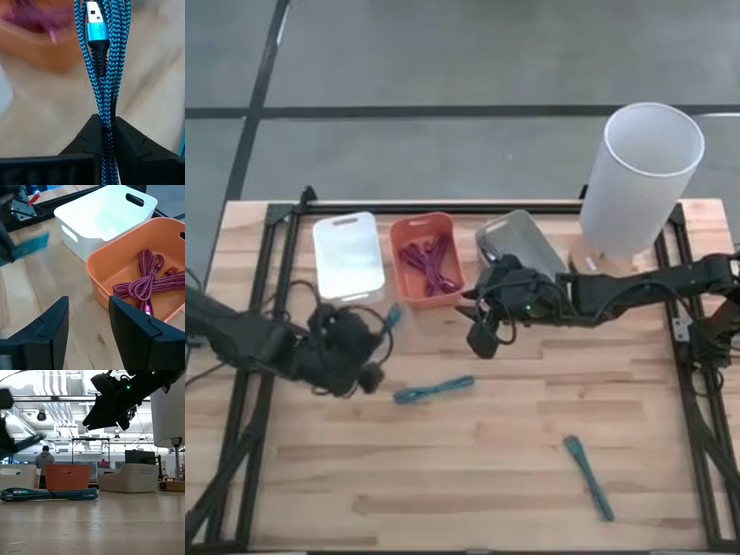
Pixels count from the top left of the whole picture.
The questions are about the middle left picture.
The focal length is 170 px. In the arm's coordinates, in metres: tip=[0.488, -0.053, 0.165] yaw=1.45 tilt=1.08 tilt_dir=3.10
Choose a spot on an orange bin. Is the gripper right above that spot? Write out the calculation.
Orange bin: at (160, 262)
Going straight down, the gripper lands at: (101, 367)
Offset right in the picture: about 0.131 m
Offset up in the picture: about 0.178 m
Picture right, in the arm's axes = (cos(yaw), sin(yaw)) = (cos(1.45), sin(1.45)) = (0.121, 0.993)
Picture up, in the arm's axes = (-sin(yaw), cos(yaw)) = (-0.993, 0.121)
Move = offset right * picture right + offset up * picture up = 0.131 * (0.121, 0.993) + 0.178 * (-0.993, 0.121) = (-0.161, 0.152) m
Target = tip + move = (0.488, -0.053) + (-0.161, 0.152) = (0.327, 0.099) m
Length of the move = sqrt((-0.161)^2 + 0.152^2) = 0.221 m
Lined up (within 0.02 m)? 0.221 >= 0.02, so no
